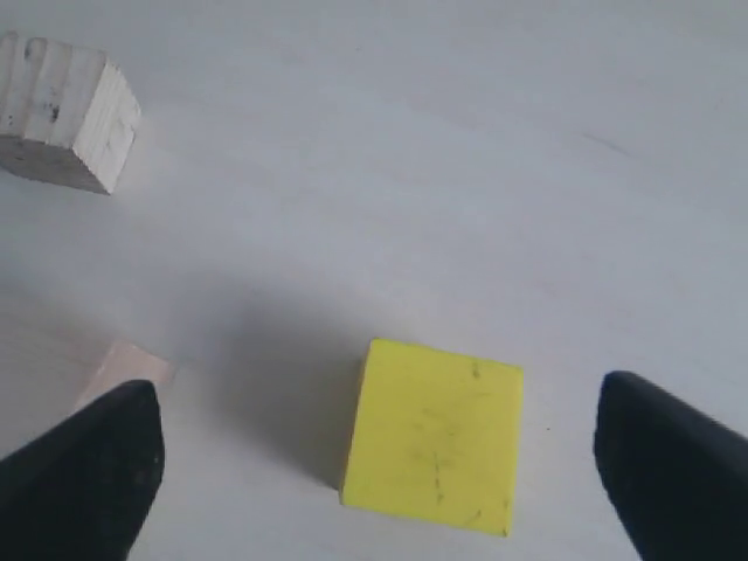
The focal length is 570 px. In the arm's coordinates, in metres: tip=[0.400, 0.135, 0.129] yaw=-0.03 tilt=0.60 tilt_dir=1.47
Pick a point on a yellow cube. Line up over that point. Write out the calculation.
Yellow cube: pixel (433, 456)
Going straight down, the gripper lands at: (358, 410)
Offset right in the picture ≈ 0.027 m
Offset up in the picture ≈ -0.015 m
Picture right, in the arm's axes = (cos(yaw), sin(yaw)) = (cos(-0.03), sin(-0.03)) = (1.000, -0.030)
Picture up, in the arm's axes = (-sin(yaw), cos(yaw)) = (0.030, 1.000)
Move = offset right · picture right + offset up · picture up = 0.027 · (1.000, -0.030) + (-0.015) · (0.030, 1.000) = (0.027, -0.016) m
Goal = tip + move = (0.400, 0.135) + (0.027, -0.016) = (0.427, 0.119) m
Length of the move = √(0.027² + (-0.016)²) = 0.031 m
Lined up before the move (within 0.02 m)? 0.031 ≥ 0.02, so no
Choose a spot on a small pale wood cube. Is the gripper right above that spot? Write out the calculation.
Small pale wood cube: pixel (68, 104)
Going straight down, the gripper lands at: (358, 410)
Offset right in the picture ≈ -0.128 m
Offset up in the picture ≈ 0.126 m
Picture right, in the arm's axes = (cos(yaw), sin(yaw)) = (cos(-0.03), sin(-0.03)) = (1.000, -0.030)
Picture up, in the arm's axes = (-sin(yaw), cos(yaw)) = (0.030, 1.000)
Move = offset right · picture right + offset up · picture up = -0.128 · (1.000, -0.030) + 0.126 · (0.030, 1.000) = (-0.124, 0.130) m
Goal = tip + move = (0.400, 0.135) + (-0.124, 0.130) = (0.276, 0.265) m
Length of the move = √((-0.124)² + 0.130²) = 0.180 m
Lined up (within 0.02 m)? 0.180 ≥ 0.02, so no
